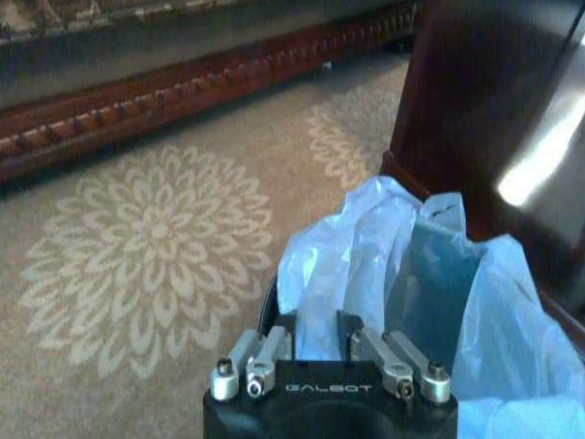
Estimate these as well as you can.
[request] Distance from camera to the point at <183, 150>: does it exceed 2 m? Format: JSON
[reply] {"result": false}
